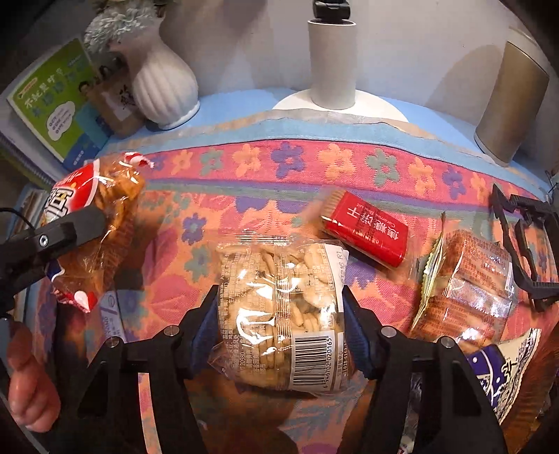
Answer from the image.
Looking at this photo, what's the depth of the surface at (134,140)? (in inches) roughly 10.7 in
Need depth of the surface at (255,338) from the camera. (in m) roughly 0.091 m
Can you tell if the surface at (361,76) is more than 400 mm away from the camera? no
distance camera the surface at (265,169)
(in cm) roughly 17.0 cm
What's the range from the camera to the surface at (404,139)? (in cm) roughly 14.8 cm
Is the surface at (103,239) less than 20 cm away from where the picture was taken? yes
